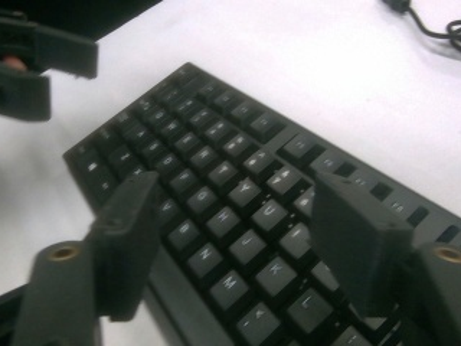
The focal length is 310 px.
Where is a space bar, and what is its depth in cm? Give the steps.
Position in the image: (202, 332)
Edges: (170, 316), (199, 295)
Apparent size = √((199 - 170)² + (316 - 295)²) = 36 px
Physical size ≈ 1.6 cm
Distance from the camera = focal length · physical size / apparent size = 310 · 1.6 / 36 = 13.8 cm
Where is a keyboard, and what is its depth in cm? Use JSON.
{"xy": [244, 290], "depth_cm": 13.6}
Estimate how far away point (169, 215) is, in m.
0.172
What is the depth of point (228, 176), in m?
0.174
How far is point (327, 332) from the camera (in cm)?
11.8
